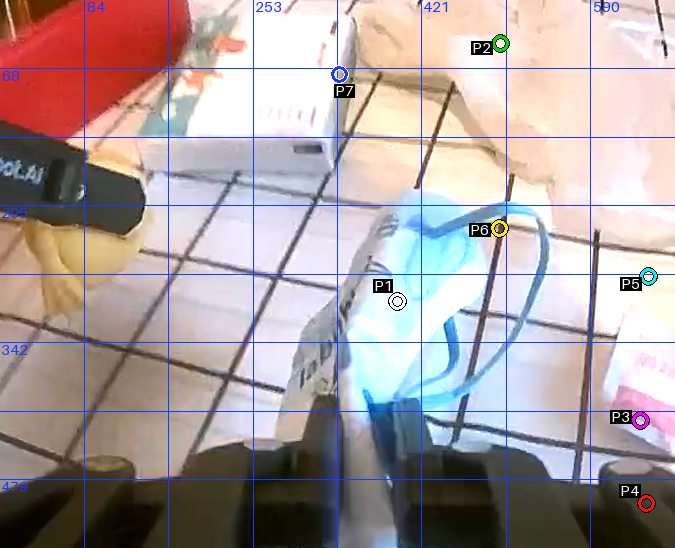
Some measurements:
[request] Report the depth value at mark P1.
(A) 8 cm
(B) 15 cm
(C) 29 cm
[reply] B
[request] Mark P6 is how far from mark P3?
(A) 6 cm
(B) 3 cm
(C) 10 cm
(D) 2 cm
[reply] C
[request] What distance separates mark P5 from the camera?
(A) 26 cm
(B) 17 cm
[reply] A
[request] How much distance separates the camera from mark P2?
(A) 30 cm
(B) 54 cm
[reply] A
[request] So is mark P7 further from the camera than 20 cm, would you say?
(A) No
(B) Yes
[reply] B
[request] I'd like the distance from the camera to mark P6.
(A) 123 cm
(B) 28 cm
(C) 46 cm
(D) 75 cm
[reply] B
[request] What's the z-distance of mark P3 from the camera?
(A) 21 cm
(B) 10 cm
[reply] A
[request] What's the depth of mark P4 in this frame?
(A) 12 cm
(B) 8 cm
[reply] B
